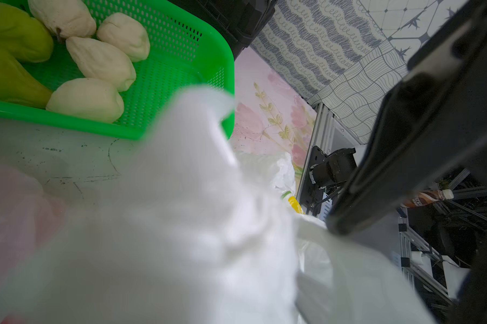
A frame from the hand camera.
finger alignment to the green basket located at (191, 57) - 14.5 centimetres to the left, then 9.0 centimetres up
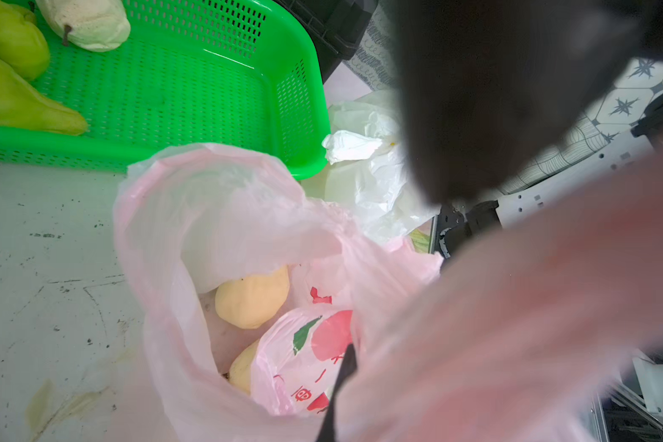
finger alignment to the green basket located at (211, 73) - 21.8 centimetres to the left, then 5.2 centimetres up
